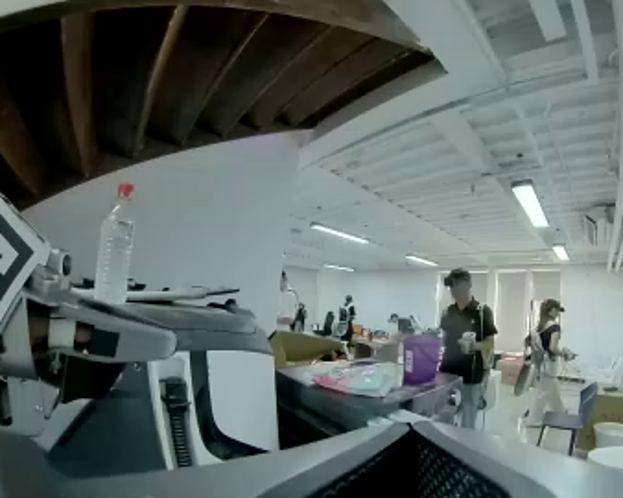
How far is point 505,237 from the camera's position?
389.9 cm

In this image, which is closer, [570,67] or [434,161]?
[570,67]

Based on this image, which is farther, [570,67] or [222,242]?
[222,242]

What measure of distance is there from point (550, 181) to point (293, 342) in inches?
99.11

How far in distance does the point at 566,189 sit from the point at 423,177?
5.341 ft

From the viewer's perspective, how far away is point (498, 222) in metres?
3.469

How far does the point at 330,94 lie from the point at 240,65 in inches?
26.02

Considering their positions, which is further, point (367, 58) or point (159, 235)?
point (159, 235)

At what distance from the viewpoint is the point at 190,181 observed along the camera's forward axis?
70.68 inches

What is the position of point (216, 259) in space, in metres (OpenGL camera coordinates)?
(-0.614, -0.058, -1.893)

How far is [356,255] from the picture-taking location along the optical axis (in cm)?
495.2

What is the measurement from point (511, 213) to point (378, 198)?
1844 mm

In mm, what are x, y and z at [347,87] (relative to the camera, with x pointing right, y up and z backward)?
(160, 964, -1598)

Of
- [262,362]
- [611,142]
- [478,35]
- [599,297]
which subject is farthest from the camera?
[599,297]

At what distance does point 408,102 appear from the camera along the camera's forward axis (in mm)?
1555

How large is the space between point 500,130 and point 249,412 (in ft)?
7.810

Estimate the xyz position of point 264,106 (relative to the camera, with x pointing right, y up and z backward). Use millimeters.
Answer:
(-318, 857, -1713)

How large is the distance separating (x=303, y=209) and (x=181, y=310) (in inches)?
161.84

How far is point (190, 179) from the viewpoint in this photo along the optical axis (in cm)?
179.2

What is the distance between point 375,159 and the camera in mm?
2754

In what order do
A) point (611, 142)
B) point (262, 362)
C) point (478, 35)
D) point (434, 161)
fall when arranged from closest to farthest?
point (262, 362)
point (478, 35)
point (611, 142)
point (434, 161)

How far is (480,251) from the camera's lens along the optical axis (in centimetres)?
433.2

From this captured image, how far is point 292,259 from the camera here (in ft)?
17.219
